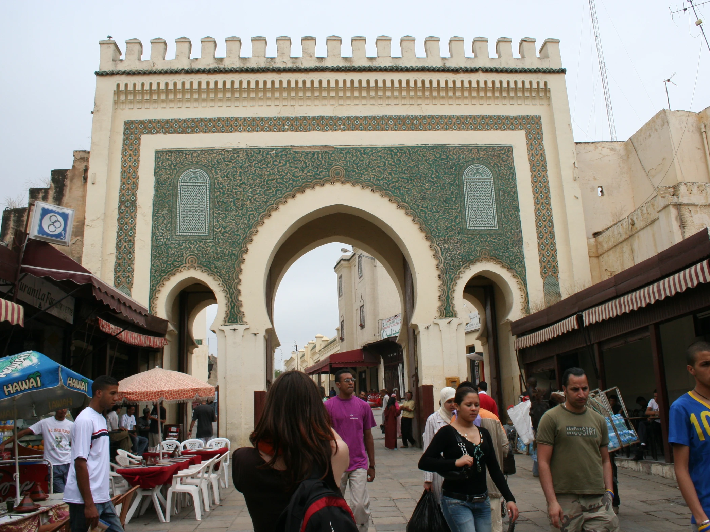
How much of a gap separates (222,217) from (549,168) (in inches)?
272

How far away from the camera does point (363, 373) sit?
3244 cm

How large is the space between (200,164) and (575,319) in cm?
788

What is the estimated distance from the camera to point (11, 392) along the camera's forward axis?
4491 mm

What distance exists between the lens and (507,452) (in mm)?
4298

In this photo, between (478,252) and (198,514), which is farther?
(478,252)

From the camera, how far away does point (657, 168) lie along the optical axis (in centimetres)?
1317

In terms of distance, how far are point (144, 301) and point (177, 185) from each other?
2.44 m

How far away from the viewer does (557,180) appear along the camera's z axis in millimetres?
13026

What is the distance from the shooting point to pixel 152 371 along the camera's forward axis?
26.3ft

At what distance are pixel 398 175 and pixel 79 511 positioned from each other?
10097mm

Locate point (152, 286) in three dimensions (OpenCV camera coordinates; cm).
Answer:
(-394, 40, 1210)

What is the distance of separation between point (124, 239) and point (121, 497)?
8299mm

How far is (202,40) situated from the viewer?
13.2m

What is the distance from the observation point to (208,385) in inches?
327

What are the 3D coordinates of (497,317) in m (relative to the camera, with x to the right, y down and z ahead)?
(3.28, 1.18, 14.15)

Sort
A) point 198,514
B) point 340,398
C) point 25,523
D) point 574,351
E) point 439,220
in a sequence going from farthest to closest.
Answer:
point 439,220, point 574,351, point 198,514, point 340,398, point 25,523

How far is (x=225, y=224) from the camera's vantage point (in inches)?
489

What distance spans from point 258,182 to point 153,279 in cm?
282

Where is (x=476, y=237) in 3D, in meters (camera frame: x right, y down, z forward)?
(2.49, -0.58, 12.55)

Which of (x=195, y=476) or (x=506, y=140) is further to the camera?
(x=506, y=140)

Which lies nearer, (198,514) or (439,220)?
(198,514)

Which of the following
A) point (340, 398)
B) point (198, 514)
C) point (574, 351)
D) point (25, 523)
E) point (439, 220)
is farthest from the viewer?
point (439, 220)
